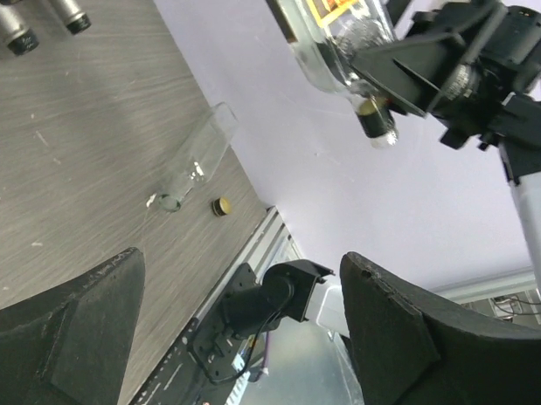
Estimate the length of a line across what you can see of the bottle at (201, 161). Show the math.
Actual size ≈ 6.1 cm
Edge pixels: (180, 146), (215, 171)
Size in pixels = sqrt((215 - 180)^2 + (171 - 146)^2) = 43 px
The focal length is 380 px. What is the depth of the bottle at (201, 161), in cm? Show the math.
Distance from the camera = focal length * actual size / size in pixels = 380 * 6.1 / 43 = 53.9 cm
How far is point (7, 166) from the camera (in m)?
0.344
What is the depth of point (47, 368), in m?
0.078
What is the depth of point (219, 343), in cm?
49.3
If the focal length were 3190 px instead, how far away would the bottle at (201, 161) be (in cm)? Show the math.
Distance from the camera = focal length * actual size / size in pixels = 3190 * 6.1 / 43 = 452.5 cm
